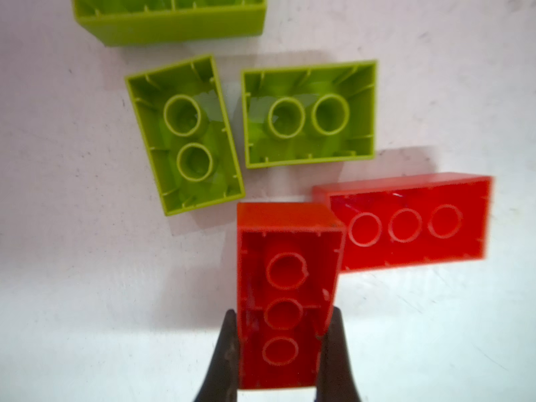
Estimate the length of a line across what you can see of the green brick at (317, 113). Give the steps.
Physical size ≈ 5.0 cm
Edge pixels: (244, 119), (374, 109)
Apparent size = √((374 − 244)² + (119 − 109)²) = 130 px
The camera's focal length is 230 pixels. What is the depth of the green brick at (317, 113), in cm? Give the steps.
Depth = focal length × physical size / apparent size = 230 × 5.0 / 130 = 8.8 cm
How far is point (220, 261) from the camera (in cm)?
11.4
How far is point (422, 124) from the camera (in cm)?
10.3
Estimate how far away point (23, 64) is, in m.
0.096
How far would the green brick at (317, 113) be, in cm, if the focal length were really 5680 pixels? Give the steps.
Depth = focal length × physical size / apparent size = 5680 × 5.0 / 130 = 218.5 cm
